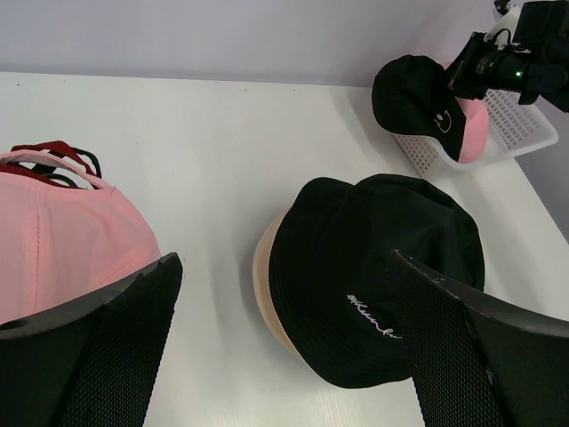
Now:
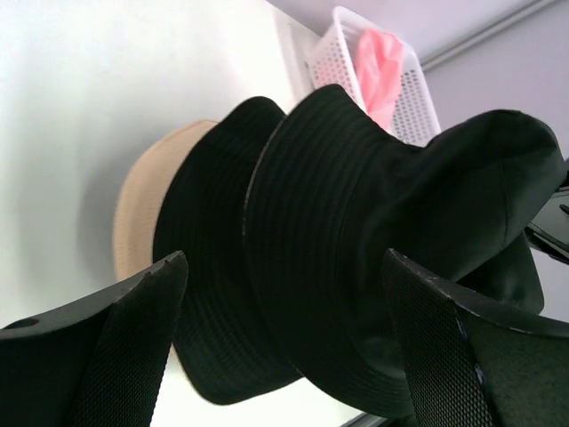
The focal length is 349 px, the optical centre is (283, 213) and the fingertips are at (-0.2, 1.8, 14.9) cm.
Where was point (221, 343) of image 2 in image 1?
[332, 348]
